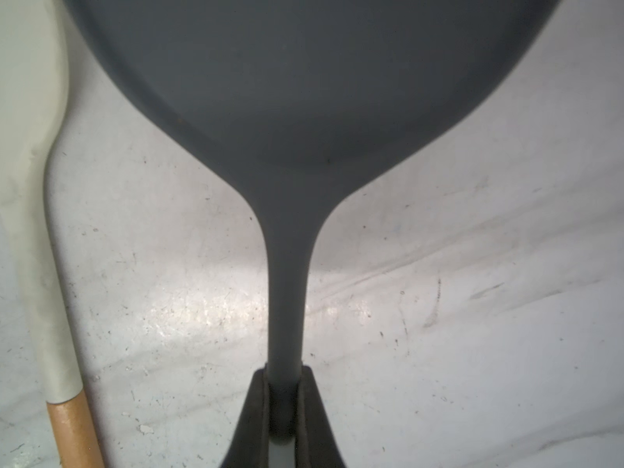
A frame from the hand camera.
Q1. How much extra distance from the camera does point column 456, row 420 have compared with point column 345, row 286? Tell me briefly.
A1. Taking point column 345, row 286 as the reference, point column 456, row 420 is farther away by 2.9cm.

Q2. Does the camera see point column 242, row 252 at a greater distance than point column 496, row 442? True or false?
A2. False.

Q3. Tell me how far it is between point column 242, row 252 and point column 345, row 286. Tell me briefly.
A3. As the crow flies, point column 242, row 252 to point column 345, row 286 is 5.5cm.

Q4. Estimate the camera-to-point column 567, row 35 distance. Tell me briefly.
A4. Looking through the camera, point column 567, row 35 is about 11.7cm away.

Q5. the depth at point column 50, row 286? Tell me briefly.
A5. Point column 50, row 286 sits 11.5cm from the camera.

